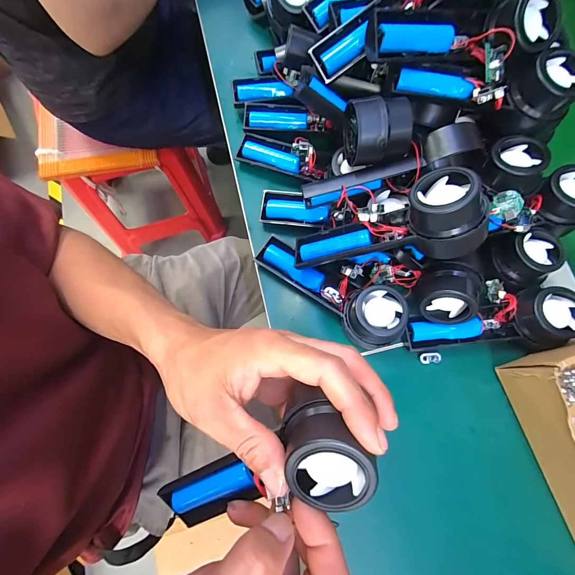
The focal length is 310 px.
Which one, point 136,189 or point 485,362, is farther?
point 136,189

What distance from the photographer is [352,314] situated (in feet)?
0.984

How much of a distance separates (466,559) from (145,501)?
0.340m

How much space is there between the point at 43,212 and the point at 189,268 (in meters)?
0.226

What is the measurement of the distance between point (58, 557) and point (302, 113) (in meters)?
0.539

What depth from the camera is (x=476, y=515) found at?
10.97 inches

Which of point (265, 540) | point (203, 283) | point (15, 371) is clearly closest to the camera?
point (265, 540)

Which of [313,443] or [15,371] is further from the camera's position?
[15,371]

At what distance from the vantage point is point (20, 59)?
1.505ft

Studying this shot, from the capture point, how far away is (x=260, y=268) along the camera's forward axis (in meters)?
0.329

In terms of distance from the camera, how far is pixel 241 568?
5.62 inches

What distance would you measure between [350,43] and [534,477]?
432 millimetres

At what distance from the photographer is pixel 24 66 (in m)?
0.469

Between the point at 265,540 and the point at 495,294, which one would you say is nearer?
the point at 265,540

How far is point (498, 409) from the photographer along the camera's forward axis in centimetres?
30.4

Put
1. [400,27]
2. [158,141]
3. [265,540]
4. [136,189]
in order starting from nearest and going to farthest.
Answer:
[265,540], [400,27], [158,141], [136,189]

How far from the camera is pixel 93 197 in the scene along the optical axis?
28.89 inches

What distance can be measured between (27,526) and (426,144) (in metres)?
0.425

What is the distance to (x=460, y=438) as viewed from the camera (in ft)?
0.975

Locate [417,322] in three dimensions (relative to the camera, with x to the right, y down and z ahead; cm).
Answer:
(13.1, 3.5, 30.8)

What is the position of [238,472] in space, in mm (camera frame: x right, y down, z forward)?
(-33, 124, 204)

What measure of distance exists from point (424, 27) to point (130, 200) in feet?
3.564

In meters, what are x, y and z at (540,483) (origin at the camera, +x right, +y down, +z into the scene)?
(0.236, 0.182, 0.285)
